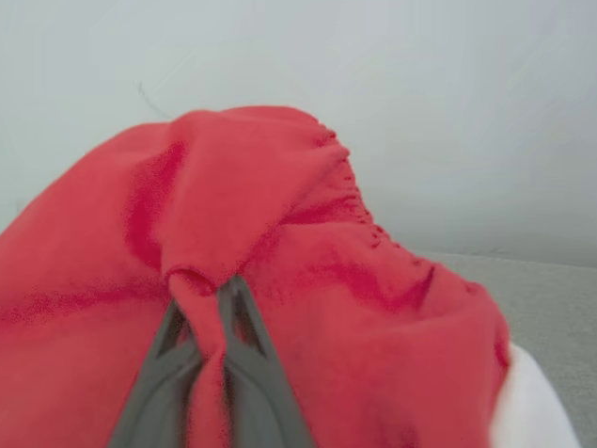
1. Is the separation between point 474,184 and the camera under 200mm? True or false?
False.
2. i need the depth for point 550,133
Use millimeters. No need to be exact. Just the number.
401
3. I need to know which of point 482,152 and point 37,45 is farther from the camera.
point 482,152
